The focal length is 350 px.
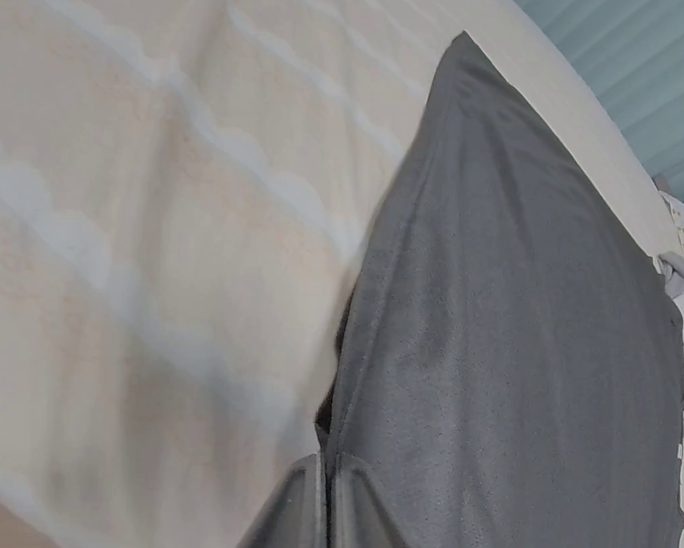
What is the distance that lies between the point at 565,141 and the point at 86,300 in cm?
53.5

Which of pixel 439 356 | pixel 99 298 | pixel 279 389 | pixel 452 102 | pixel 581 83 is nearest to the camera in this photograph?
pixel 99 298

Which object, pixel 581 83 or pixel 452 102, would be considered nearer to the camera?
pixel 452 102

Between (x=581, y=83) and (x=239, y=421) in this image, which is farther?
(x=581, y=83)

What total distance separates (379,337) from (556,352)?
0.156 meters

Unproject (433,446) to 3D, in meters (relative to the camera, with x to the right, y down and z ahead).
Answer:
(0.038, 0.071, 0.131)

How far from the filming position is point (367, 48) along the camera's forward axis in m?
0.218

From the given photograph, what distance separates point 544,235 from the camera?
0.259m

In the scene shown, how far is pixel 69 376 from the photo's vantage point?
0.256 feet

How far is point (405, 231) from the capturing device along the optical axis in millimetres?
164

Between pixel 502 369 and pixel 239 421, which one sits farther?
pixel 502 369

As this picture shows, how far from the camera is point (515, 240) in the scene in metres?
0.229

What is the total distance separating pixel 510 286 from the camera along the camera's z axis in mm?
205

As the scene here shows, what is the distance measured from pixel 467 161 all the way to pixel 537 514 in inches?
8.86

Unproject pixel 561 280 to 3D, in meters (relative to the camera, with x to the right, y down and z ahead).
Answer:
(0.175, 0.004, 0.251)

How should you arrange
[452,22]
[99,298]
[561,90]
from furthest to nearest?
1. [561,90]
2. [452,22]
3. [99,298]

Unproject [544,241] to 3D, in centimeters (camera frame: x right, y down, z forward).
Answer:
(16.2, -2.6, 25.6)

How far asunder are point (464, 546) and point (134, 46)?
26.7cm

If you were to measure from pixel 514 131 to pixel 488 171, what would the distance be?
0.103 meters

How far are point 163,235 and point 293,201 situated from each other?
2.14 inches

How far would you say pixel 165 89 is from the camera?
0.122 meters

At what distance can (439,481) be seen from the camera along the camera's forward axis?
127mm

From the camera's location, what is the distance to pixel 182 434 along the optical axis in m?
0.089
